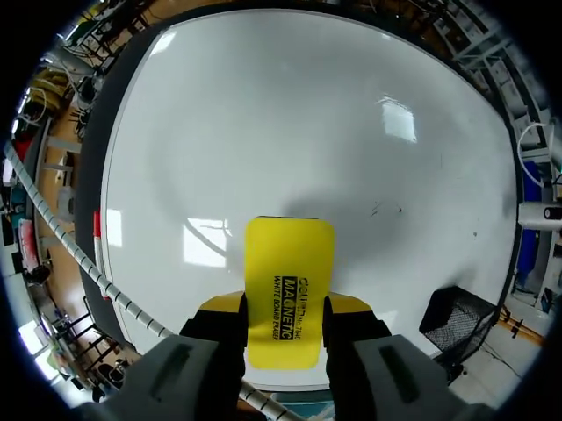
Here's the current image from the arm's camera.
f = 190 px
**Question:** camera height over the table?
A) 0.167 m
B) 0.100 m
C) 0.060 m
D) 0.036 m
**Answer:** A

